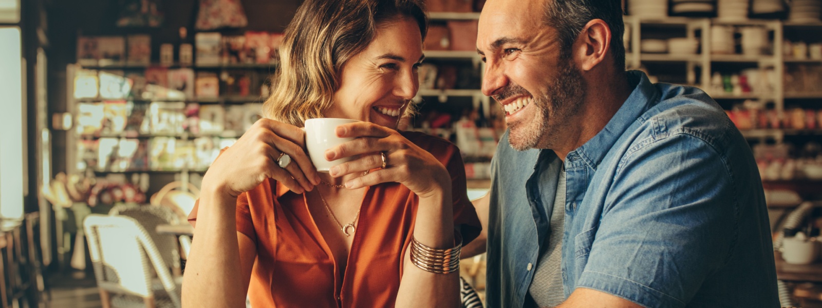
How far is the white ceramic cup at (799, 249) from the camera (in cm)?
205.9
